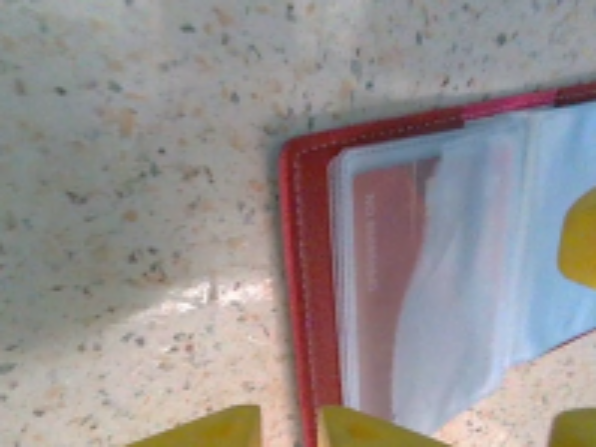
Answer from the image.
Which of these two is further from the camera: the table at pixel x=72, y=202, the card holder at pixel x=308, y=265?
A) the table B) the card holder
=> B)
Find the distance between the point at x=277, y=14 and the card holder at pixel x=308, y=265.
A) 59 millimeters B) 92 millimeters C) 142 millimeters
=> A)
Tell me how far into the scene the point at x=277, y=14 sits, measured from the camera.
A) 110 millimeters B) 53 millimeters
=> A)
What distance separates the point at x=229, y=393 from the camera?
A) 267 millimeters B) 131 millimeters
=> B)
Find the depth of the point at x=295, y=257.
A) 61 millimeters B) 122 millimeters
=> B)
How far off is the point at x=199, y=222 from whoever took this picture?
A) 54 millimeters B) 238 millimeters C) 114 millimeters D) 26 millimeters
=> C)
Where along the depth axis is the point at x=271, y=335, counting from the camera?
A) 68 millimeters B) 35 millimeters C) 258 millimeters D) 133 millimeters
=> D)
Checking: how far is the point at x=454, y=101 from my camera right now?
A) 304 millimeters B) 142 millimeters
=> B)
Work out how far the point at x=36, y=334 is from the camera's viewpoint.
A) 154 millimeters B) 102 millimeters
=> B)
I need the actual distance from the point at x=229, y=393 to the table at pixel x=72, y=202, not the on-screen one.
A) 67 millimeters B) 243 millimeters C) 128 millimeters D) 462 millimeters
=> A)
